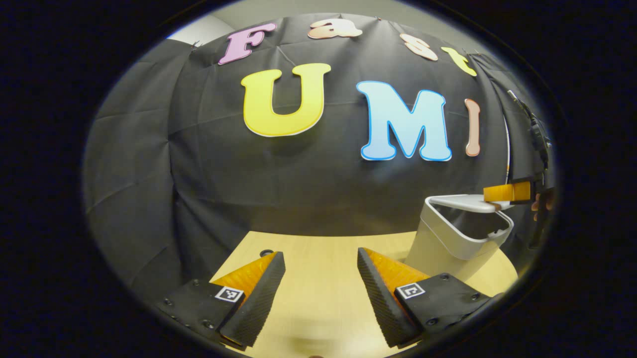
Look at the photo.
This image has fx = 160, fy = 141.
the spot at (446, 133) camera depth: 460 mm
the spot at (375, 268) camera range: 96 mm
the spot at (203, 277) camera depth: 682 mm
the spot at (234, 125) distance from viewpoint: 504 mm
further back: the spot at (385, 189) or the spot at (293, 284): the spot at (385, 189)
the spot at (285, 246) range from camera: 601 mm
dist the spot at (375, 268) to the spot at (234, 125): 632 mm
